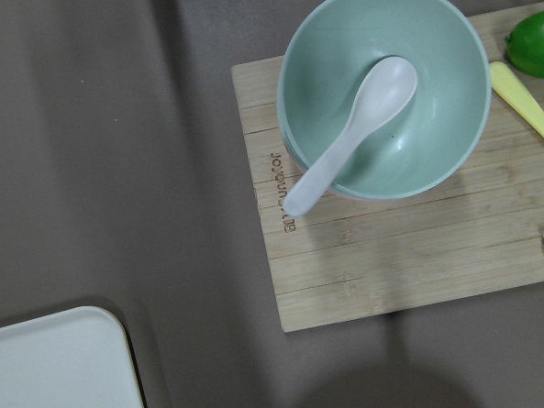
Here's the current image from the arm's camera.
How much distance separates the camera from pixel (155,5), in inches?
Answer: 15.4 inches
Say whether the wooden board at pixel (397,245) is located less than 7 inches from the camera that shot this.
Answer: no
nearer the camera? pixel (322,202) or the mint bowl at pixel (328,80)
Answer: the mint bowl at pixel (328,80)
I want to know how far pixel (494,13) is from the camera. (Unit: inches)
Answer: 14.6 inches
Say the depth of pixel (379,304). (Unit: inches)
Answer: 14.3 inches
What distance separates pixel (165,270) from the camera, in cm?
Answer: 38.1 centimetres
